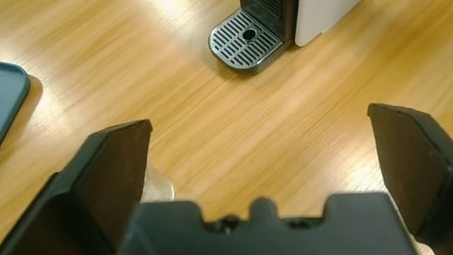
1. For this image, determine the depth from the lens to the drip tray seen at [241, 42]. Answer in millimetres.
366
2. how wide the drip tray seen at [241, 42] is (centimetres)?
9
